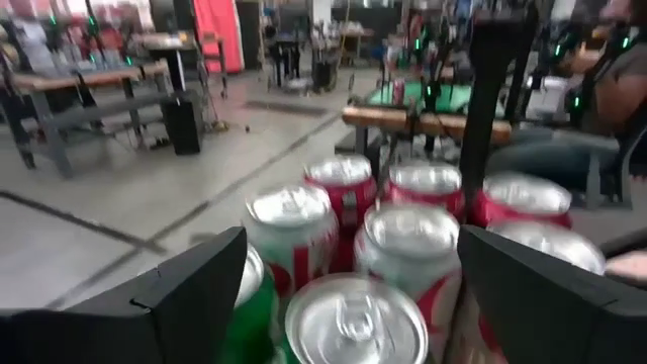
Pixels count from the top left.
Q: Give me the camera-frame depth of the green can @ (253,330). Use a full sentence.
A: From the lens, the green can @ (253,330) is about 14.5 cm away.
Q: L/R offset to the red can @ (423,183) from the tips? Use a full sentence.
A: The TCP must translate sideways to align with the red can @ (423,183), by 6.3 cm to the right.
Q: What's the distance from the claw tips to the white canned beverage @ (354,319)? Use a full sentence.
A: From the end effector fingertips to the white canned beverage @ (354,319) it is 4.1 cm.
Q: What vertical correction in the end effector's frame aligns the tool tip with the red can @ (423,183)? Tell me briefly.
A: Move 2.8 cm down.
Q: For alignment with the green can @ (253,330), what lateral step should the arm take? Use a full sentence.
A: The left/right displacement of the green can @ (253,330) relative to the tool tip is 4.2 cm to the left.
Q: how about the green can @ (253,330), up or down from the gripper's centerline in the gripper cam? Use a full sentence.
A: To point right at the green can @ (253,330), the image-frame shift for the gripper is down.
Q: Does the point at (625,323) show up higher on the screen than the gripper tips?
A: No.
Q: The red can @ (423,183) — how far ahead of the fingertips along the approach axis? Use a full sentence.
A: The red can @ (423,183) lies ahead of the gripper tips, along the gripper axis, by 13.5 cm.
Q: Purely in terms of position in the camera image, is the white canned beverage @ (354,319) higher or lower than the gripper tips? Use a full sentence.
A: The white canned beverage @ (354,319) is lower in the camera image.
